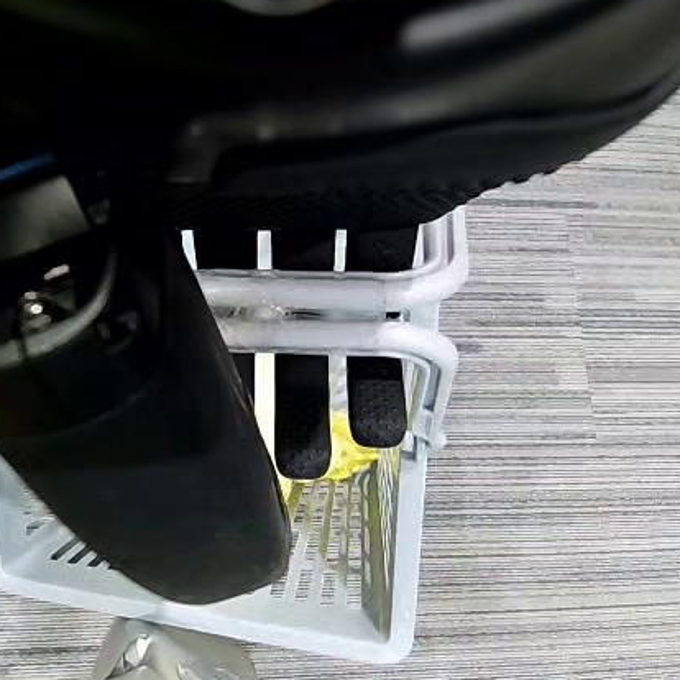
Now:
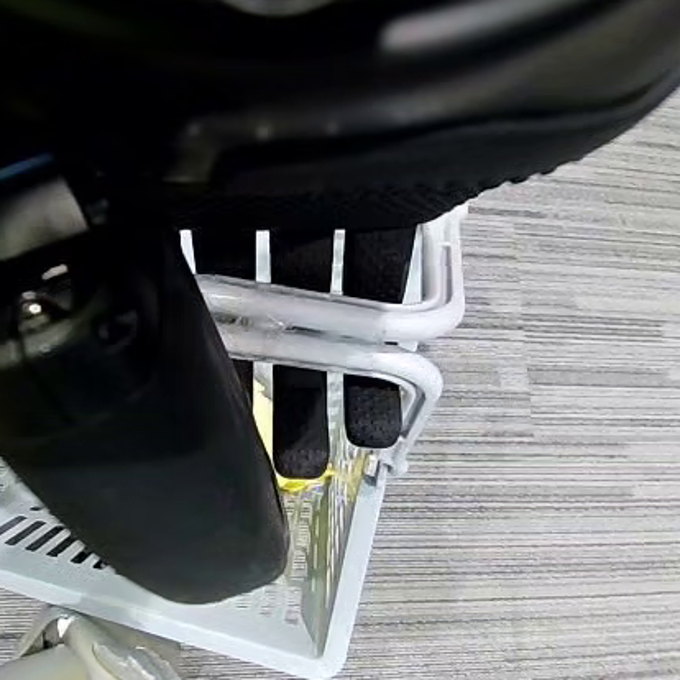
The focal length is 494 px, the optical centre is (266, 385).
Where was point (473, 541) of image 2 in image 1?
[536, 548]
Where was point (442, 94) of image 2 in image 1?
on the gripper
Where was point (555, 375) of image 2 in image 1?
[616, 372]
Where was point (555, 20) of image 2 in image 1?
on the gripper
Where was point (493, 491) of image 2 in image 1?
[555, 496]
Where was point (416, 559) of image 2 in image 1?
[477, 567]
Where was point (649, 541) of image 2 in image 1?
out of view
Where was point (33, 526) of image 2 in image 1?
hidden
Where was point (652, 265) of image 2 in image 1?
out of view
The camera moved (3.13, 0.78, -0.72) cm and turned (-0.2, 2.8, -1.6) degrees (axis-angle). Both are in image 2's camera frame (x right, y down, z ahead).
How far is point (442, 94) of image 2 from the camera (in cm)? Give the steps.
In image 1: it moves with the camera, so can't triangulate
Depth: about 4.9 cm
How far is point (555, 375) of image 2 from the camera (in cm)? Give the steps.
In image 1: (616, 372)
Lens distortion: small
With the camera's turn undone = (616, 372) rotated by (0.2, -2.8, 1.6) degrees = (581, 380)
Parallax in x = 581 - 555 = 26 px
Pixels from centre = 581 - 266 = 315 px
Depth = (focal length * move right - pixels from centre * move ahead) / parallax = (494 * 3.13 - 315 * (-0.72)) / 26 = (1546.22 - (-226.8)) / 26 = 1773.02 / 26 = 68.2 cm
